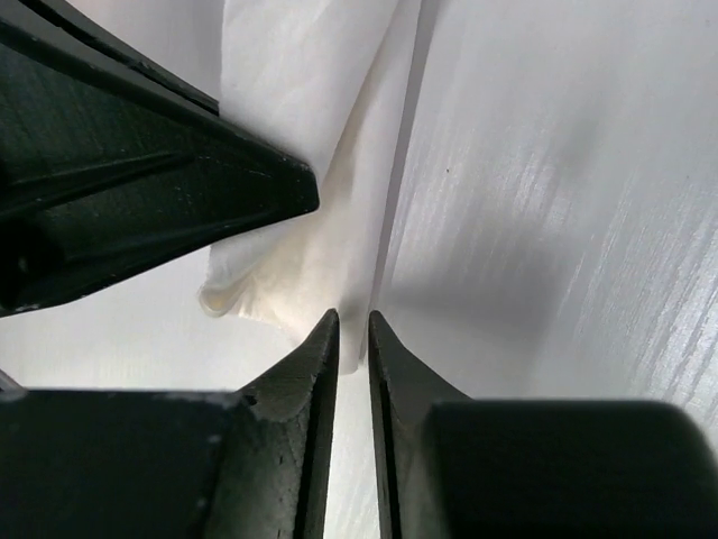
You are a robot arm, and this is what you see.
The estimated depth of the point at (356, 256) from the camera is 0.156 m.
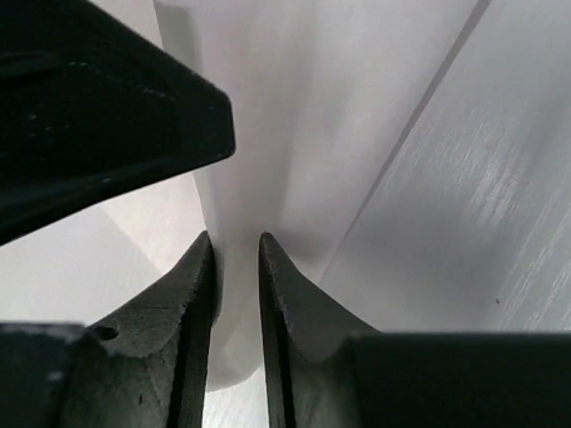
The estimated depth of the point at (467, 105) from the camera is 0.133 m.
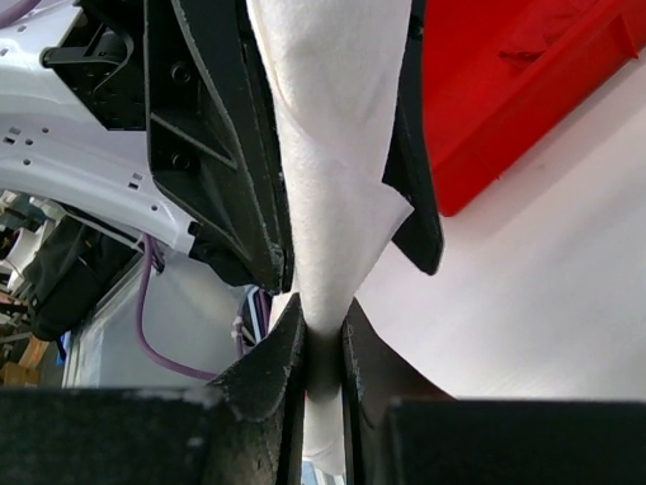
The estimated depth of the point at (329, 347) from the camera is 0.123 m.
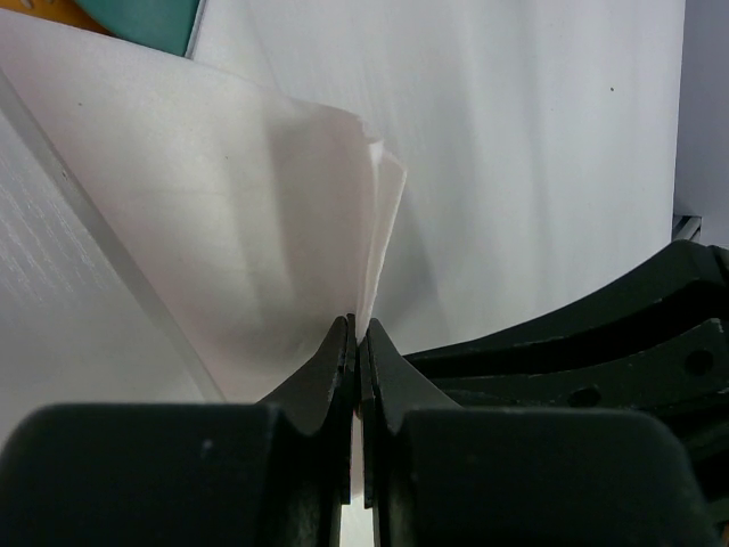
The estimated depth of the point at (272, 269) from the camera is 0.135 m.
